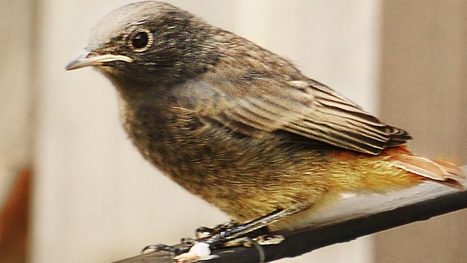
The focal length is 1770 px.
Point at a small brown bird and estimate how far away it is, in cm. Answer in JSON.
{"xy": [245, 120], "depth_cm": 47.2}
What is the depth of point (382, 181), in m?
0.49
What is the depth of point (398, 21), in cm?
70.5
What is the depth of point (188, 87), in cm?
47.4
